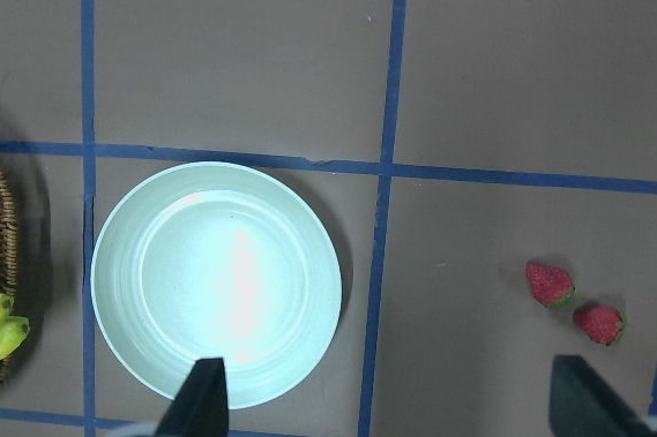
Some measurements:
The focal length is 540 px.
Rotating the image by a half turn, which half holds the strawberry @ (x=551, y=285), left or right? left
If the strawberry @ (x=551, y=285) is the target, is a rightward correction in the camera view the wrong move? no
